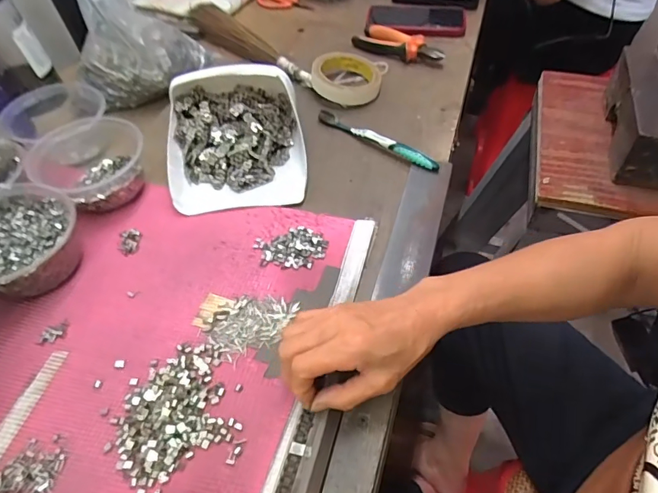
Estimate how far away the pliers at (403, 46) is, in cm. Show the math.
Edges: (352, 36), (444, 59)
Real size across the line of sight ≈ 15.1 cm
Size in the image = √((444 - 352)² + (59 - 36)²) = 95 px
Focal length ≈ 450 px
Distance = focal length · real size / size in the image = 450 · 15.1 / 95 = 71.5 cm
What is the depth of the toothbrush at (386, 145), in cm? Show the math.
Edges: (319, 113), (439, 169)
Real size across the line of sight ≈ 16.9 cm
Size in the image = √((439 - 319)² + (169 - 113)²) = 132 px
Distance = focal length · real size / size in the image = 450 · 16.9 / 132 = 57.6 cm
